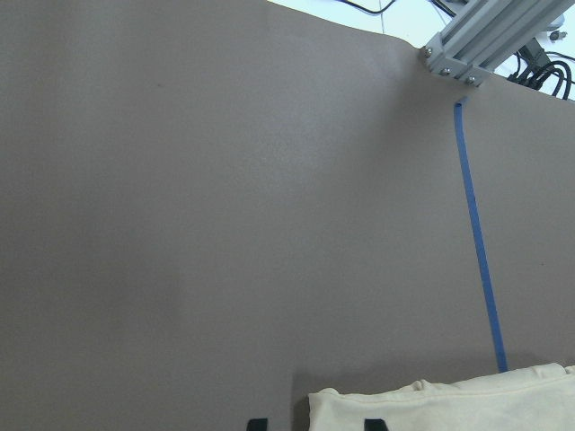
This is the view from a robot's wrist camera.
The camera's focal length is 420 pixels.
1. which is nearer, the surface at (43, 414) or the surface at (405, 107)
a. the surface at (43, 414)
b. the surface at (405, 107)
a. the surface at (43, 414)
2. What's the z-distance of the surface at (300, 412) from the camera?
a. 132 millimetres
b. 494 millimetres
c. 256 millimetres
c. 256 millimetres
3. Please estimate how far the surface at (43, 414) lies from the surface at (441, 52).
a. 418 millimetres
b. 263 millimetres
a. 418 millimetres
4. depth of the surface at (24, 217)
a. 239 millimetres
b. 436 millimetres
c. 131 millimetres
a. 239 millimetres
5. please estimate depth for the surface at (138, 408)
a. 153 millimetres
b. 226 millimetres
b. 226 millimetres
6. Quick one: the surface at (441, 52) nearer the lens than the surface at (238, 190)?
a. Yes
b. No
b. No
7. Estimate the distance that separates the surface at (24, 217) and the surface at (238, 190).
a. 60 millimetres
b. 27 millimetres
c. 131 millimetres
c. 131 millimetres
